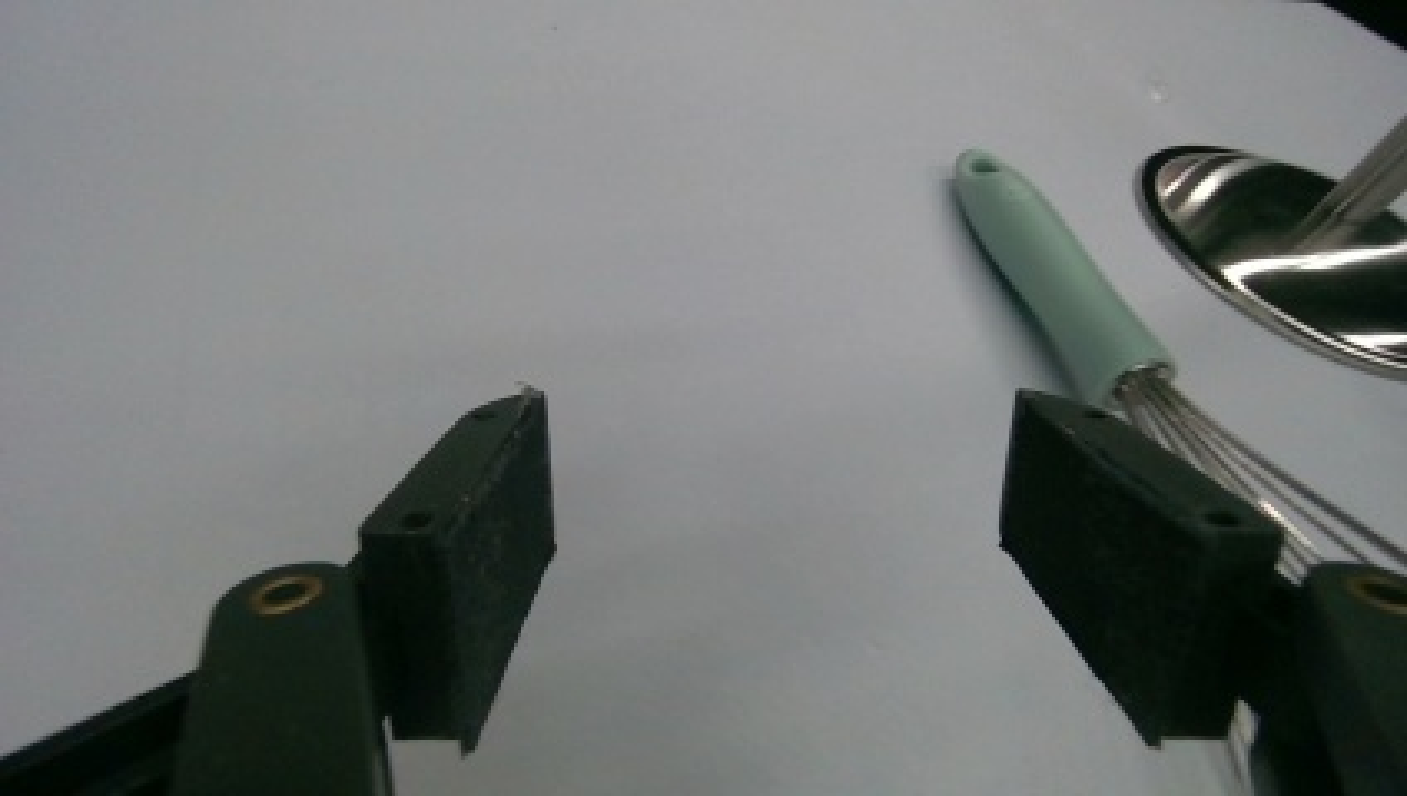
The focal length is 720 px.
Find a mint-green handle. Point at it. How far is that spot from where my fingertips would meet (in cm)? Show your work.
Where the fingertips would meet: at (765, 446), depth ~ 11.4 cm
Mint-green handle: at (1106, 343), depth ~ 20.0 cm
Ahead = object depth - fingertip depth = 20.0 - 11.4 = 8.6 cm
Right of the fingertips ~ 10.3 cm
Down from the fingertips ~ -2.3 cm
Total distance = sqrt(ahead**2 + right**2 + down**2) = sqrt(8.6**2 + 10.3**2 + (-2.3)**2) = 13.6 cm
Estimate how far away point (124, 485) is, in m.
0.151
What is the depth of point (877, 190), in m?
0.273
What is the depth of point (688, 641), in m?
0.152
